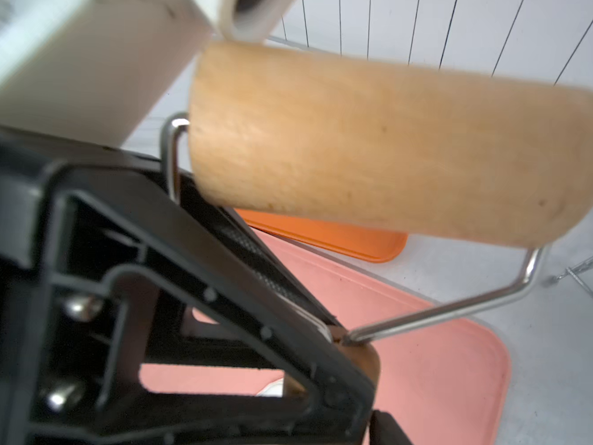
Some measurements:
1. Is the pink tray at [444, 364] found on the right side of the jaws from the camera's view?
Yes
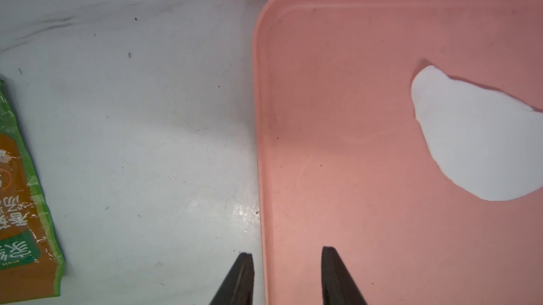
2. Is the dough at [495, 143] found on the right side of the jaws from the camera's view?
Yes
